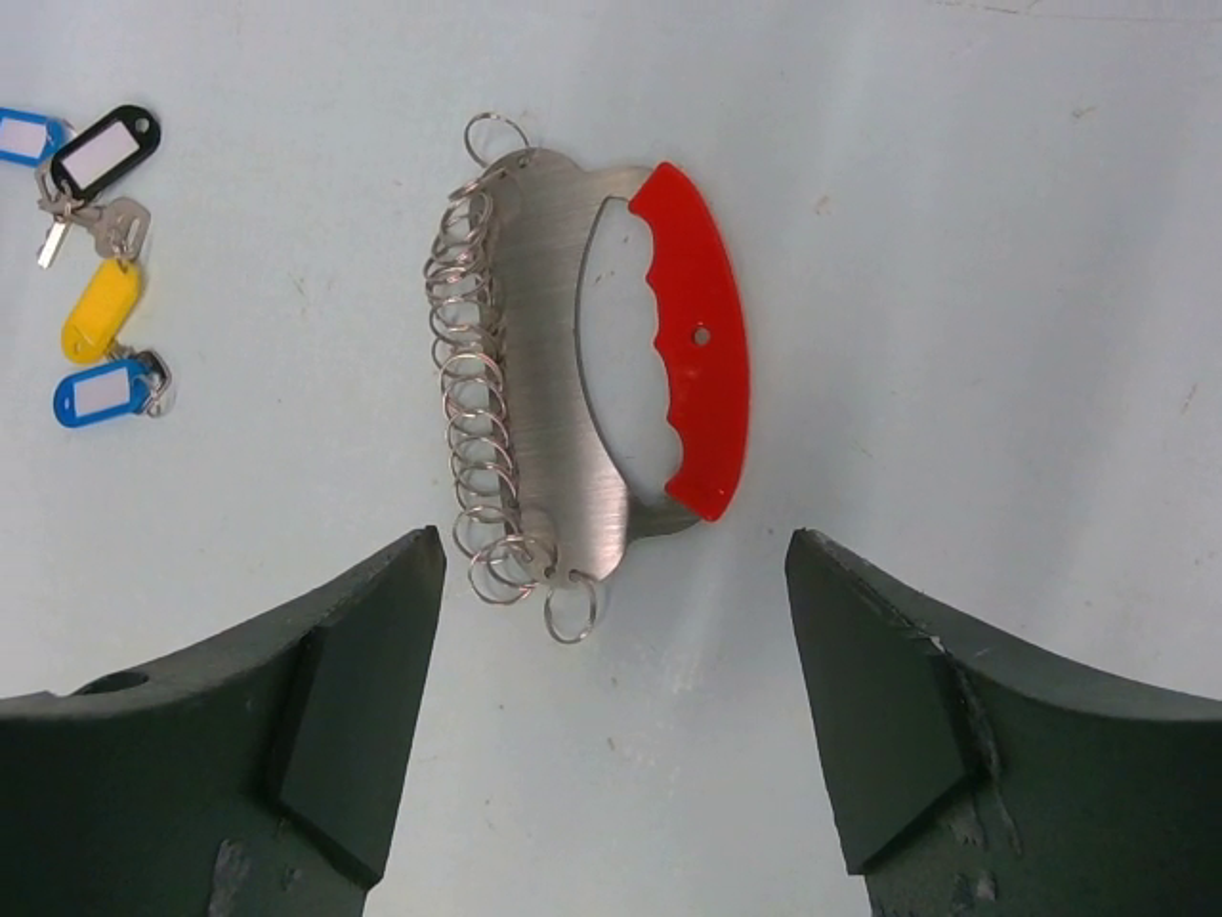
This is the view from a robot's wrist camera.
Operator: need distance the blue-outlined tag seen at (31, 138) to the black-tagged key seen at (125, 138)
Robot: 5.0 centimeters
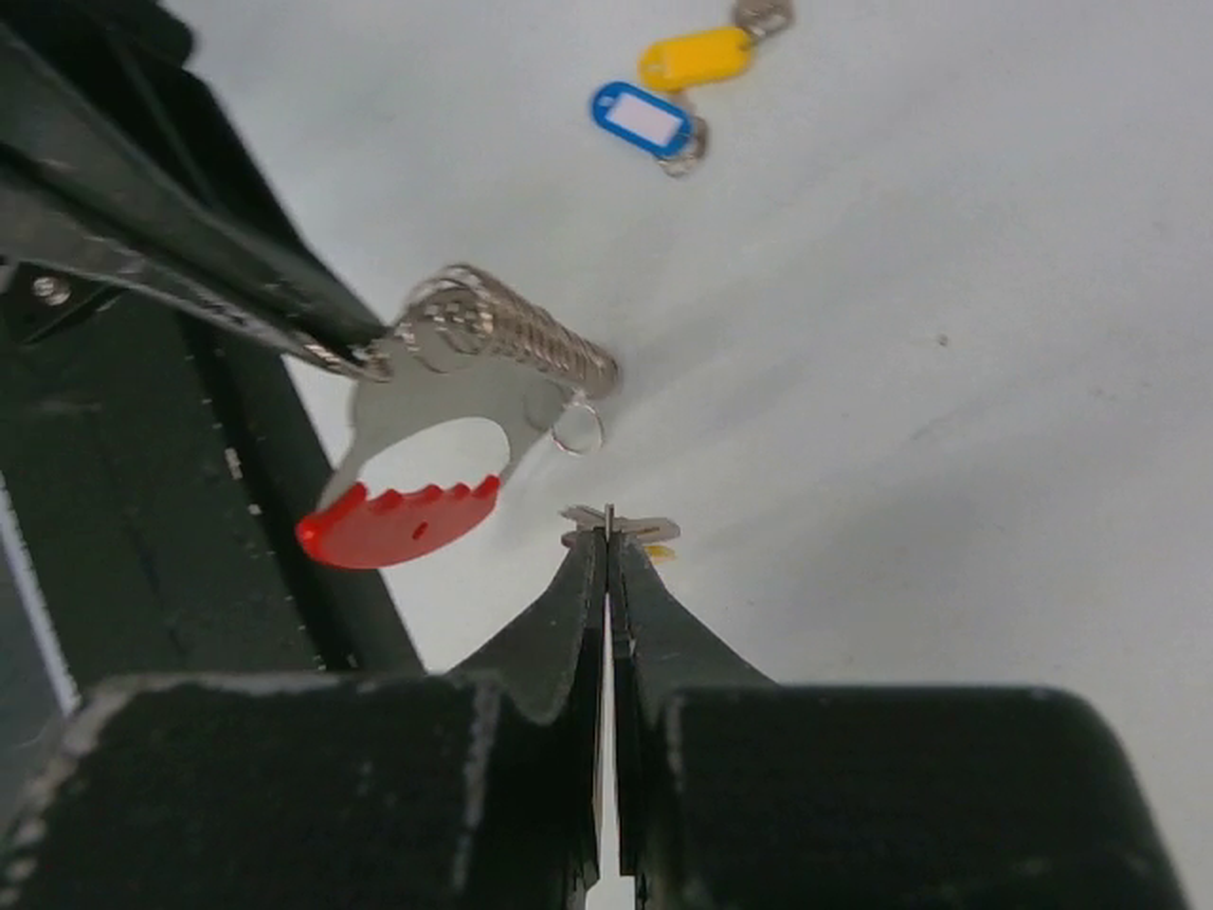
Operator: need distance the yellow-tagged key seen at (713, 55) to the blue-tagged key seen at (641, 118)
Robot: 3.9 centimeters
